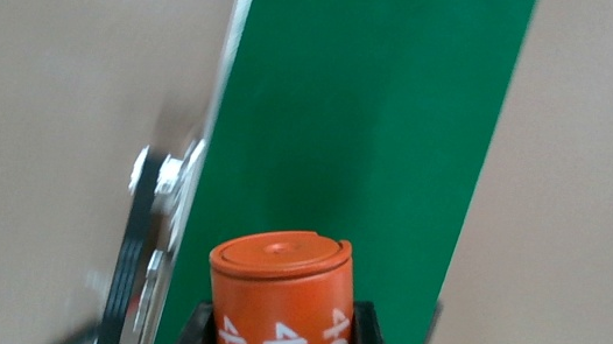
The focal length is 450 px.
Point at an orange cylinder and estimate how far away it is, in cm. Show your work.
Pixel: (283, 325)
Edge pixels: (216, 332), (353, 328)
Size in the image = √((353 − 216)² + (332 − 328)²) = 137 px
Actual size ≈ 4.2 cm
Depth = focal length × actual size ÷ size in the image = 450 × 4.2 ÷ 137 = 13.8 cm
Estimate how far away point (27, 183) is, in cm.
24.9
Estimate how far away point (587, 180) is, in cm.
37.0
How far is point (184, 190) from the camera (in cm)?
21.0
